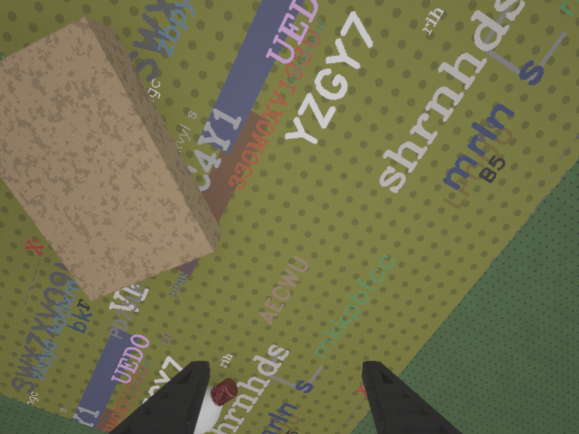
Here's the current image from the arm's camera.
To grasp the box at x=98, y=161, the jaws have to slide left.
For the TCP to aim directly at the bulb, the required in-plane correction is 43 mm left and 81 mm down.
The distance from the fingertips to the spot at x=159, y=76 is 139 mm.
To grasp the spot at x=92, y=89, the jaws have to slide left.
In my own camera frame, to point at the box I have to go up.
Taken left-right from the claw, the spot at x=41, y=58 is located 96 mm left.
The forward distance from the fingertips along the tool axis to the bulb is 62 mm.
